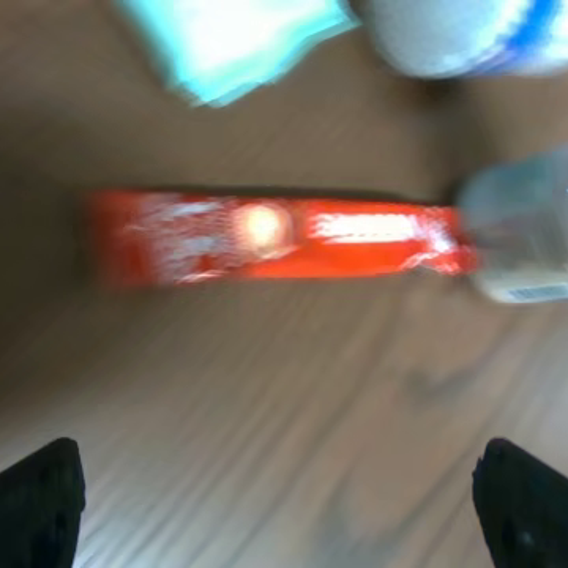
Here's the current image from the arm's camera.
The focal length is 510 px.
If the gripper's fingertips are the origin and the axes are the camera's (x forward, y left, z up), what are the white bottle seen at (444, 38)'s coordinates in mm?
Answer: (105, -66, 130)
vector from the fingertips to the red pouch, camera axes (x forward, y left, z up), in mm?
Answer: (50, 28, 47)
Camera-frame coordinates of the teal packet (x forward, y left, z up), in mm?
Answer: (161, 16, 75)
